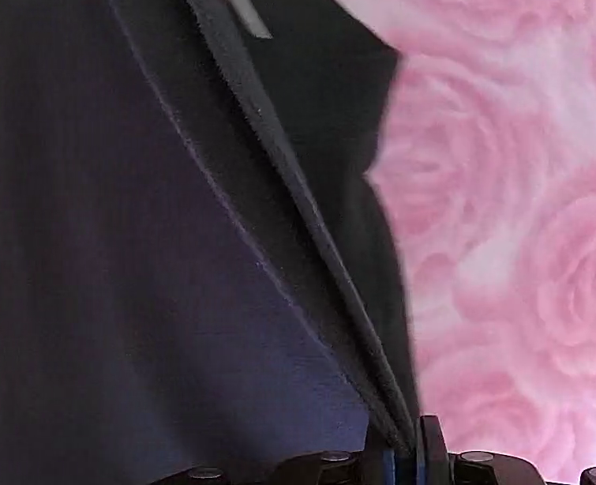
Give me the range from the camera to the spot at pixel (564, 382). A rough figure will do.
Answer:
0.23 meters.
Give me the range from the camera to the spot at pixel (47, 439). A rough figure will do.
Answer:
0.19 meters.
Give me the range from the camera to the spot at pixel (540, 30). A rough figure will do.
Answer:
0.26 meters.
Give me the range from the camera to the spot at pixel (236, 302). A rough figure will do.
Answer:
0.19 meters.
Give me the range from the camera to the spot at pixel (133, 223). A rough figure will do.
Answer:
0.20 meters.
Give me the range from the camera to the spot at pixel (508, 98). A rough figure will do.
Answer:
0.25 meters.
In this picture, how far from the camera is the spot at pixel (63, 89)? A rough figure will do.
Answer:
0.21 meters.
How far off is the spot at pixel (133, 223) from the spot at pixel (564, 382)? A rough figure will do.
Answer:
0.18 meters.
